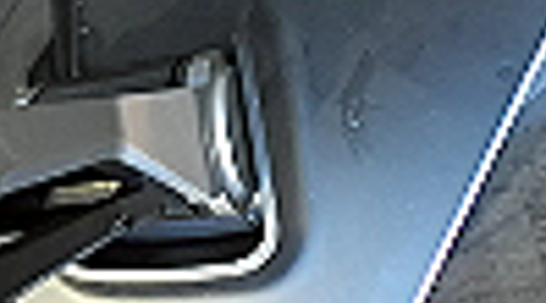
Q1. Guess how far the surface at <383, 173> is from the lens. Report lengths in m. Return JSON.
A1. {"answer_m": 0.38}

Q2. farther from camera: the surface at <162, 278> or the surface at <543, 184>? Return JSON.
A2. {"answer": "surface at <543, 184>"}

Q3. From the camera's viewpoint, is the surface at <168, 52> closer in than the surface at <443, 79>? Return JSON.
A3. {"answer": false}

